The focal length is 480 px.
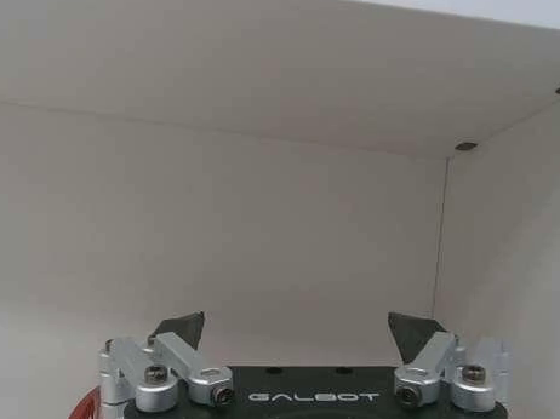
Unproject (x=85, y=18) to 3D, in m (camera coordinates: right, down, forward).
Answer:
(-0.101, -0.099, 0.245)

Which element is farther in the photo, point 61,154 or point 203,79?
point 61,154

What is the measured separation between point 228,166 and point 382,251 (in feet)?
0.520

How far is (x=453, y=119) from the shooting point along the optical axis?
1.072ft

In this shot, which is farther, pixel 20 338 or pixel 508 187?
pixel 20 338

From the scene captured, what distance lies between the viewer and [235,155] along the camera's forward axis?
431mm

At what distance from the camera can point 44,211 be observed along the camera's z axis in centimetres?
41.9

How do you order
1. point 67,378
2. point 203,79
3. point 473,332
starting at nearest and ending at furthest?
point 203,79 → point 473,332 → point 67,378

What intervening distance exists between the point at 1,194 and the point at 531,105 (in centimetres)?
42.4

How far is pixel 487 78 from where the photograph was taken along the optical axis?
0.258m

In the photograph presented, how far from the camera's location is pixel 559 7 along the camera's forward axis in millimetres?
203

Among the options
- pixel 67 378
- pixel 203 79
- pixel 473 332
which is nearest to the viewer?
pixel 203 79

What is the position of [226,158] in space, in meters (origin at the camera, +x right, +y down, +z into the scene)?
(-0.049, -0.046, 0.430)

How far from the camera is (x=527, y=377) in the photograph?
266mm

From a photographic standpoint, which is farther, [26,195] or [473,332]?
[26,195]

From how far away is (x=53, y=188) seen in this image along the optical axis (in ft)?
1.381

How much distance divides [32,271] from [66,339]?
0.067 m

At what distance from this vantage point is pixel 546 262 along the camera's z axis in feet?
0.867

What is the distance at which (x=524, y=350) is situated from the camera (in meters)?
0.274

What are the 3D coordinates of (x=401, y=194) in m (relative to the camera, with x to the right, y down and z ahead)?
(0.111, -0.014, 0.435)

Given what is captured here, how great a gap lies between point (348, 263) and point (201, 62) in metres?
0.225

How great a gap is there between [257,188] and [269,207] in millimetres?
21

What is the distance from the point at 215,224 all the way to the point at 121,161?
102 mm
